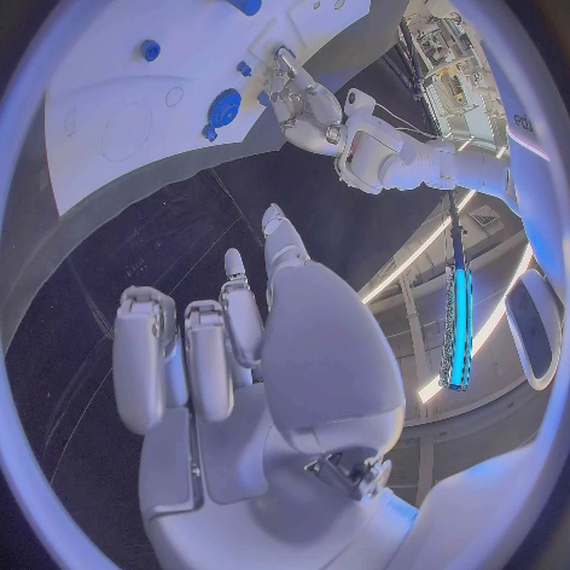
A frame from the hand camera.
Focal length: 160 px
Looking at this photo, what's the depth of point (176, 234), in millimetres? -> Approximately 651 mm.
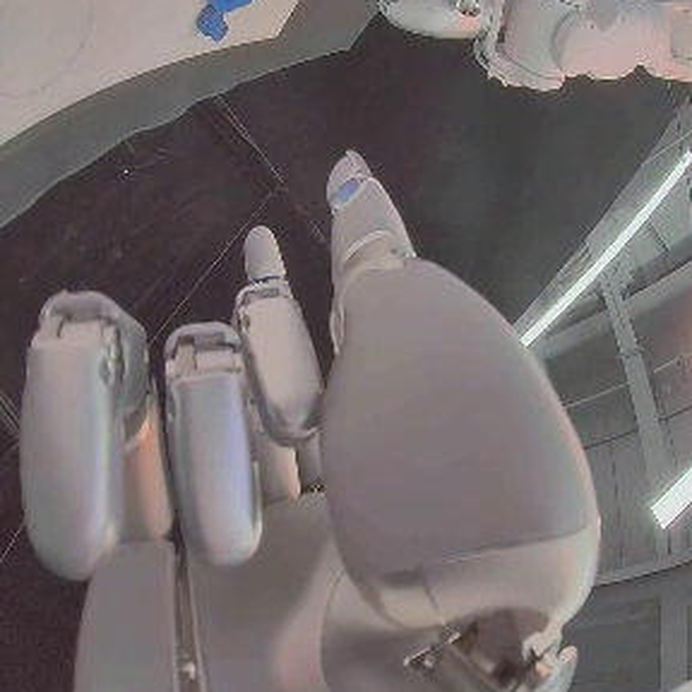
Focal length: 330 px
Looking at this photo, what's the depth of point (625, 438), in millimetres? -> Approximately 2141 mm.
